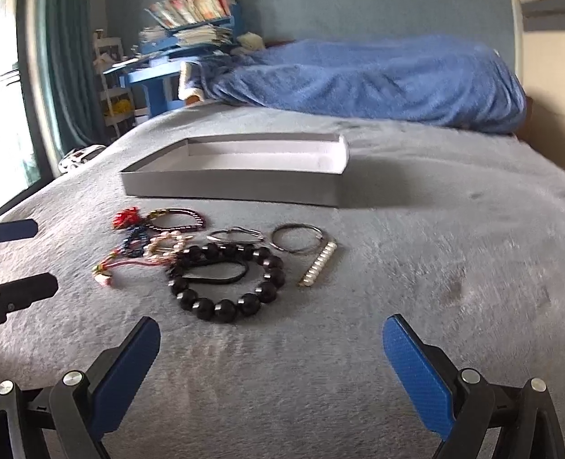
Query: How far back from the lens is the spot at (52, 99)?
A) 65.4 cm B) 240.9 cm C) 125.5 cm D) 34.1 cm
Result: C) 125.5 cm
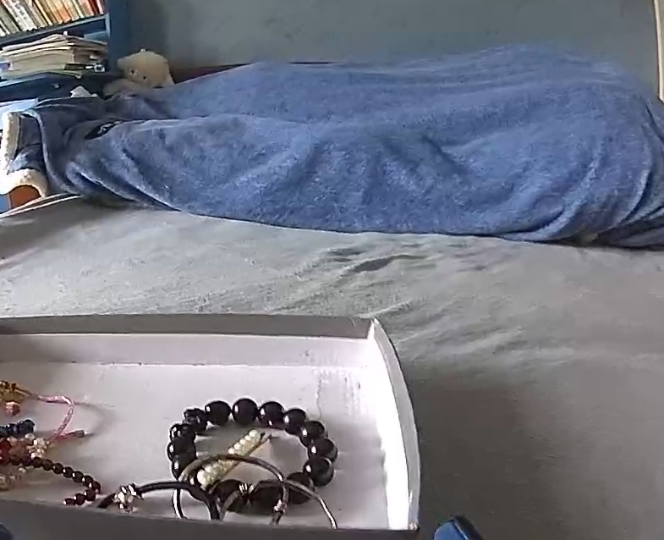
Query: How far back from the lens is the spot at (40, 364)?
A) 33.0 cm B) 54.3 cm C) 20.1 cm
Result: A) 33.0 cm
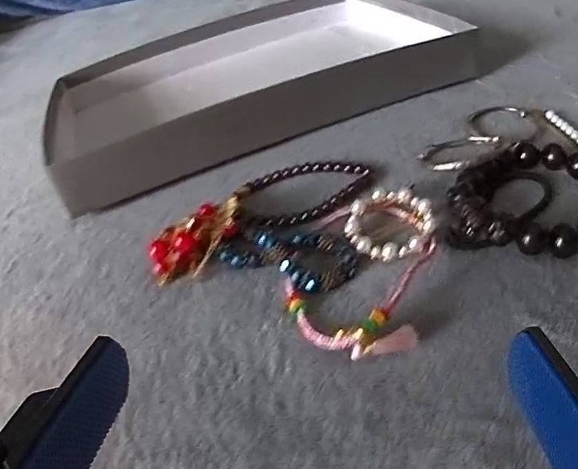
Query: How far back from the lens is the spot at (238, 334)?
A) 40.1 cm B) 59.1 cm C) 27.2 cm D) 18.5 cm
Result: D) 18.5 cm
